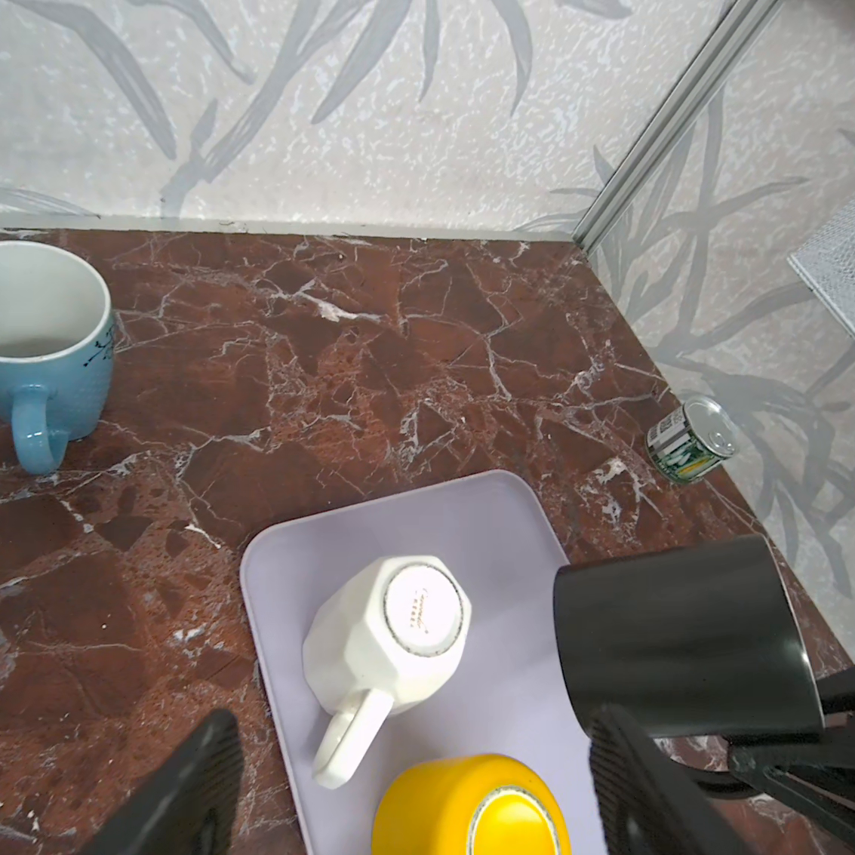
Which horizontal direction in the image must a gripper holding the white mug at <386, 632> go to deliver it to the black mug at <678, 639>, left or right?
right
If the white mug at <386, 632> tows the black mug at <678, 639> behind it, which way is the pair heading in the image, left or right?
left
